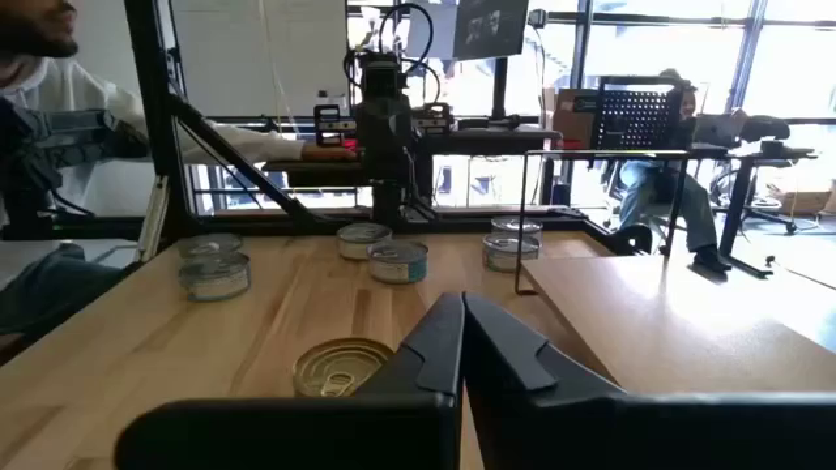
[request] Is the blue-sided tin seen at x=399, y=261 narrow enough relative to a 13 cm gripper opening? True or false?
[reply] true
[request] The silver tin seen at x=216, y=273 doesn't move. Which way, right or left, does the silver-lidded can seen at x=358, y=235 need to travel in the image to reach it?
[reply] left
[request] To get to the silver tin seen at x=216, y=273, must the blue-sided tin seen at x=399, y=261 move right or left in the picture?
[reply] left
